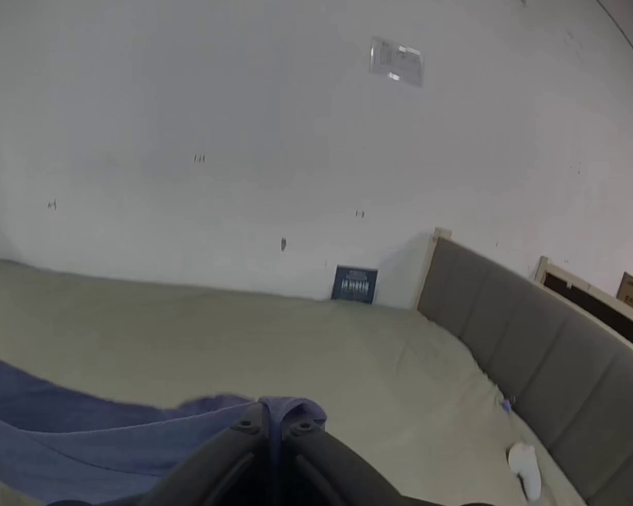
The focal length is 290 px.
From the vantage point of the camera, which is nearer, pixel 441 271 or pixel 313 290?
pixel 441 271

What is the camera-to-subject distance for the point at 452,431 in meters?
0.494

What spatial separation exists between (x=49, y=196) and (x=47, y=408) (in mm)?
958

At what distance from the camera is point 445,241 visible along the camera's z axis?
1.052m

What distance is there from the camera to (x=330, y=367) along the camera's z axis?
26.66 inches

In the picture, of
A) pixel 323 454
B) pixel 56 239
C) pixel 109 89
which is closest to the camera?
pixel 323 454

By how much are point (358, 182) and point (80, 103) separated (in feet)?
3.707

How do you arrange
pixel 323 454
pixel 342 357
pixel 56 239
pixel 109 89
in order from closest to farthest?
1. pixel 323 454
2. pixel 342 357
3. pixel 109 89
4. pixel 56 239

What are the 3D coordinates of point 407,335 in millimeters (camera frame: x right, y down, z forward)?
(298, 260, 896)

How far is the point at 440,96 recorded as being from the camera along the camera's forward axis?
3.402 feet

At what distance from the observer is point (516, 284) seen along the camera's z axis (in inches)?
26.73

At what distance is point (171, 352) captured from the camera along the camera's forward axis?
1.966 ft

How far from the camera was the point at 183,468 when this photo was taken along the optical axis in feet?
0.183

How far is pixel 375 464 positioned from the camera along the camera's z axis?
0.412m

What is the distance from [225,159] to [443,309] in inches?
36.65

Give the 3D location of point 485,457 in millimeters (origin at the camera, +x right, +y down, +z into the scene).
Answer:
(355, 390, 426)

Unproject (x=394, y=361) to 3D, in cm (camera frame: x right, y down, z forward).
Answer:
(21.5, 28.5, 73.6)

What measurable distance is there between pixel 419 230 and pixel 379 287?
289mm

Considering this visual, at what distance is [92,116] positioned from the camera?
2.658ft

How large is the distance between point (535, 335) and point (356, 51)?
1.077 metres

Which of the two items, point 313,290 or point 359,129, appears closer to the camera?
point 359,129

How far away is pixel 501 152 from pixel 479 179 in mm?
197

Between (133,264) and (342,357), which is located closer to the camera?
(342,357)
